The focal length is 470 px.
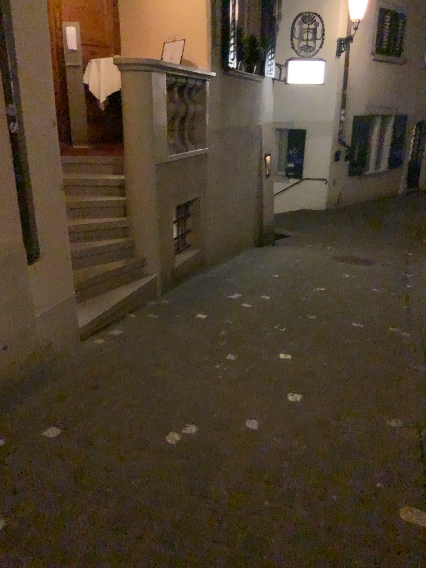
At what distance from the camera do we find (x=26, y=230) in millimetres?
2957

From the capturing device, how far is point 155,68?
427 cm

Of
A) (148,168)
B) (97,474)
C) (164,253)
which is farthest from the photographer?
(164,253)

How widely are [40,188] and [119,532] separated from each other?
2.10m

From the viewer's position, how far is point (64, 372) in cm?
311

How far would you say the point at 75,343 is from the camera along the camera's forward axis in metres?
3.57

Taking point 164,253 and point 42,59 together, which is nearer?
point 42,59

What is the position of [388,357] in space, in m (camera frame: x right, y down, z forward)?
(1.46, 0.66, 3.88)

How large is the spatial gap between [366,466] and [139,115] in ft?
11.7

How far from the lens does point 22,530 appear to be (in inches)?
70.1

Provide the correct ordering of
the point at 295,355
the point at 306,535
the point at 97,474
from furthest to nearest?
the point at 295,355 → the point at 97,474 → the point at 306,535

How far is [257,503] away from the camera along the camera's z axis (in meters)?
2.04

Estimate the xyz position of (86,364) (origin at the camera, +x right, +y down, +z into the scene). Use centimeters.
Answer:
(-88, 60, 328)

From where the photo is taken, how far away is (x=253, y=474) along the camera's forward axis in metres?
2.22

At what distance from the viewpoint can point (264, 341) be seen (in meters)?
3.96

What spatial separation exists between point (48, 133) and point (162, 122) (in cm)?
177

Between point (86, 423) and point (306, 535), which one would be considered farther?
point (86, 423)

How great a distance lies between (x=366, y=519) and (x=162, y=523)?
873 mm

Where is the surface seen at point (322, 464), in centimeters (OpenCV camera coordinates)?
(56, 94, 238)

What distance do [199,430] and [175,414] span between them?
21cm

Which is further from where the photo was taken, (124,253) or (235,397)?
(124,253)

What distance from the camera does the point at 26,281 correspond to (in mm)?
2973

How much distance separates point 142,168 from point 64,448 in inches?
118
